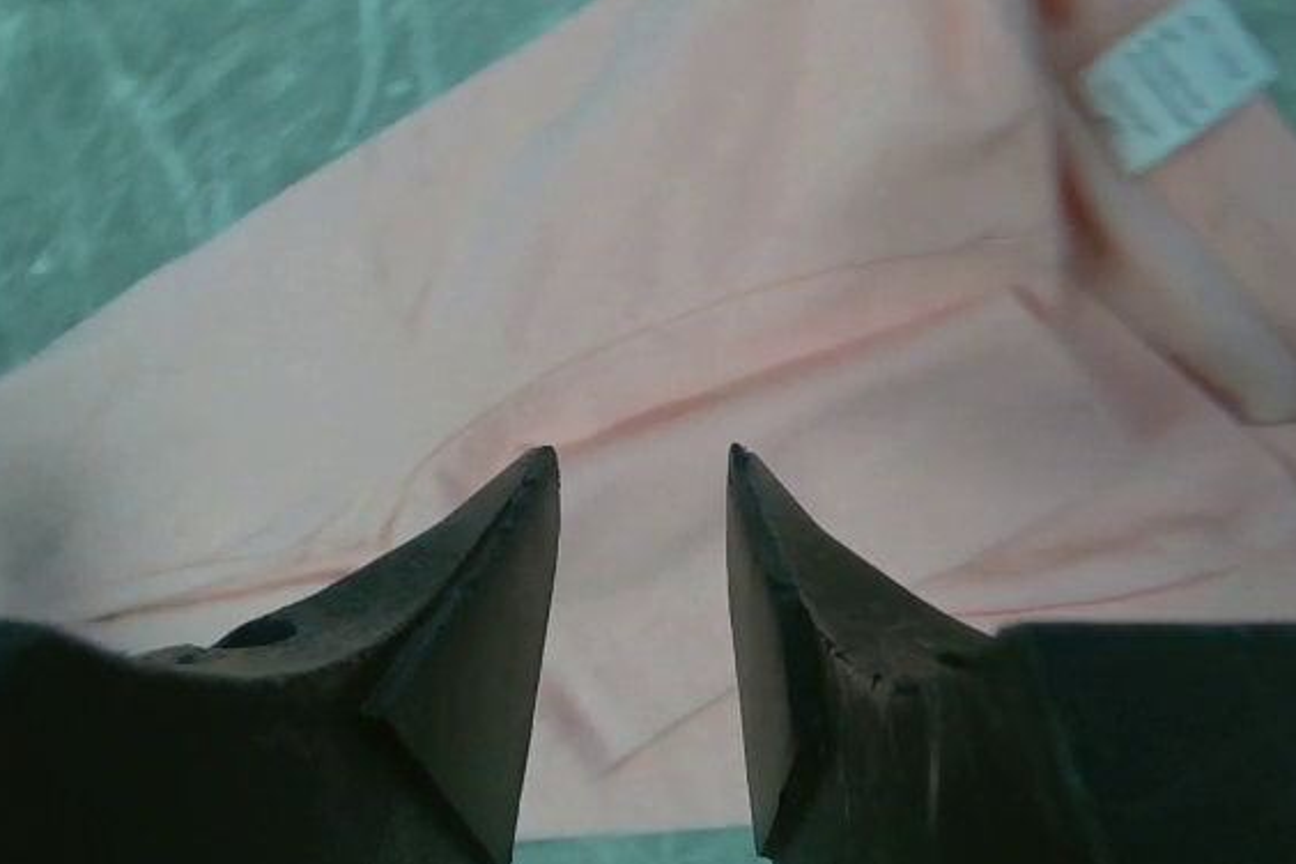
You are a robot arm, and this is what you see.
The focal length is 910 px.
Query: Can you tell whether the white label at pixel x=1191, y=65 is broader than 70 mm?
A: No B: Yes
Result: A
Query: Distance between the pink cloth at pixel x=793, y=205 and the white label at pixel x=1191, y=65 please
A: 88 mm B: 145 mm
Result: A
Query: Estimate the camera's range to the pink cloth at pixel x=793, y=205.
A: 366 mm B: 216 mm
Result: B
